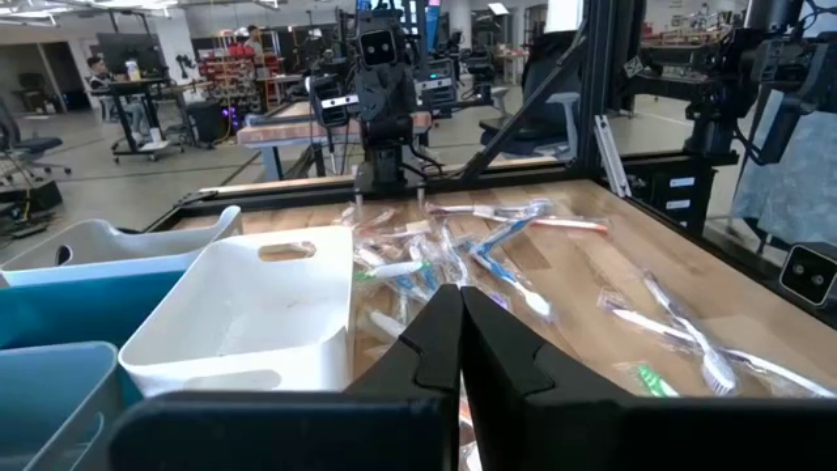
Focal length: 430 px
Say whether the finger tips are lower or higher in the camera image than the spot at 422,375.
Higher
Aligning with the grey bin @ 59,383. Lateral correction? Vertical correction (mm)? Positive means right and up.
-251, -131
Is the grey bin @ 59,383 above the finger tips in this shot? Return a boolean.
False
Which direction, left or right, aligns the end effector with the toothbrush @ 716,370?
right
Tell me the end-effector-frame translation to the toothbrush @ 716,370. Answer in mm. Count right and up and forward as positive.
195, -131, 148
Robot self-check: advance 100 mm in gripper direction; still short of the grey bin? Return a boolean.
True
